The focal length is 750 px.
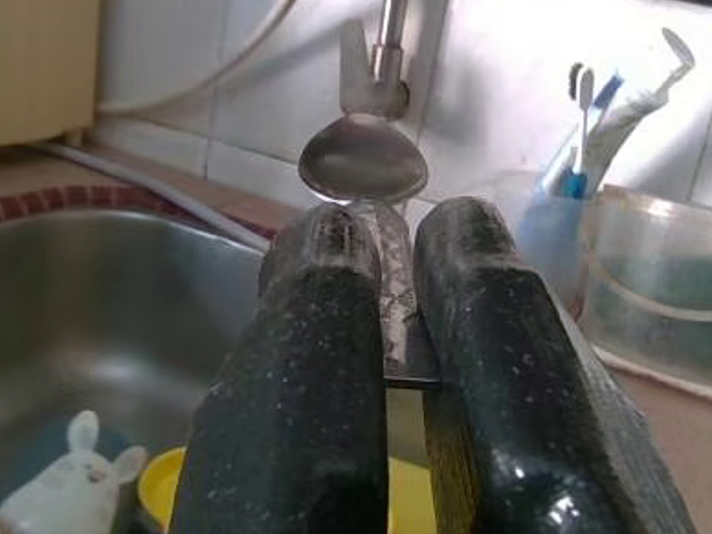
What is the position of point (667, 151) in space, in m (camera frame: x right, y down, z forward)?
(0.208, -0.078, 0.497)

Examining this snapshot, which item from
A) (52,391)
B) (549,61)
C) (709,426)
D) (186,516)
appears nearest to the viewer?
(186,516)

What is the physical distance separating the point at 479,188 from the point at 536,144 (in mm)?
52

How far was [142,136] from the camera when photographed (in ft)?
2.229

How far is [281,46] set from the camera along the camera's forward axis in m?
0.597

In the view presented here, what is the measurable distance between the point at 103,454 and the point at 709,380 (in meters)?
0.337

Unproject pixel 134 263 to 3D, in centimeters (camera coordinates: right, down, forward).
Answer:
(-17.6, -0.4, 58.2)

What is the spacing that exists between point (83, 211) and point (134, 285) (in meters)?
0.071

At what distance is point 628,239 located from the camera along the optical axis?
1.359 ft

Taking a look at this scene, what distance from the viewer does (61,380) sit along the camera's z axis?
1.903 feet

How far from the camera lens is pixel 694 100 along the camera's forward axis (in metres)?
0.482

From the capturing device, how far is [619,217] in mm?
420

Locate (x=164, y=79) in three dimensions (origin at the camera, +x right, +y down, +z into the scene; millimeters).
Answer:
(-176, -171, 654)

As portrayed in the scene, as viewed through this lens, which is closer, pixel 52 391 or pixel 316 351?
pixel 316 351

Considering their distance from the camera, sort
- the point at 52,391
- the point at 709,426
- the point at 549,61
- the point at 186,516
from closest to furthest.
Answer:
1. the point at 186,516
2. the point at 709,426
3. the point at 549,61
4. the point at 52,391

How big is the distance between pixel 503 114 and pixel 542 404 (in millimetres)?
500

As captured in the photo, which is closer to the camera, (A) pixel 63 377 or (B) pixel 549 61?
(B) pixel 549 61

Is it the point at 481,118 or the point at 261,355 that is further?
the point at 481,118

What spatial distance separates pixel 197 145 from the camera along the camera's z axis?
656mm

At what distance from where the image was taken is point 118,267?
0.581 m

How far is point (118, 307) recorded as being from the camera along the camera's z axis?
23.24 inches

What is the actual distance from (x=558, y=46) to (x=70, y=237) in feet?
1.277

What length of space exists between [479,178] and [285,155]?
0.169 metres
